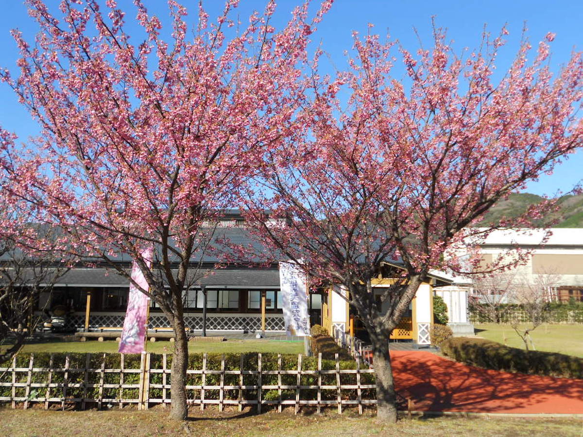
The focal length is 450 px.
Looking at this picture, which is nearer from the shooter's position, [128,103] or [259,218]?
[128,103]

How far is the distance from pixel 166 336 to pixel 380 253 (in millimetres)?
14511

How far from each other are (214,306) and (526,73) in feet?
65.8

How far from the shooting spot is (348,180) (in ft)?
31.1

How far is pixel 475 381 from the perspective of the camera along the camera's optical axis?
13.1 meters

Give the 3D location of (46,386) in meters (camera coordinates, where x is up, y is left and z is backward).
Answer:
(-3.77, 5.49, -10.02)

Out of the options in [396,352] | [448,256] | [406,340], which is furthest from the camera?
[406,340]

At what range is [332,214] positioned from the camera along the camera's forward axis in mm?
9875

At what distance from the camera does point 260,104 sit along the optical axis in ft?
24.6

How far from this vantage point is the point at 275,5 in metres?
7.66

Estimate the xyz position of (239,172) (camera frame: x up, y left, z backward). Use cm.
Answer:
(81, 91, -780)

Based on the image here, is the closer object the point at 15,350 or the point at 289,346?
the point at 15,350

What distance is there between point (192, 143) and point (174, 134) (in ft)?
1.27

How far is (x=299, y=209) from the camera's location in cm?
1008

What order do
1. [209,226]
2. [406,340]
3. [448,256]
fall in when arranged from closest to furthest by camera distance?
[448,256]
[209,226]
[406,340]

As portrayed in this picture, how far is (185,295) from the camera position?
10.1m

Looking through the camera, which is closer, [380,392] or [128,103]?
[128,103]

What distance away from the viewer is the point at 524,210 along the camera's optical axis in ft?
29.0

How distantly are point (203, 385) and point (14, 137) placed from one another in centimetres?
627

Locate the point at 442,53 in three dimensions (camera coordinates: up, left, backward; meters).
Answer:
(2.85, -2.59, -7.70)

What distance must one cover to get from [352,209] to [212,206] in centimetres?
308

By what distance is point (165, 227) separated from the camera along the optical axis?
736 cm

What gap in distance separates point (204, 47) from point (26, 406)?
8.67 meters
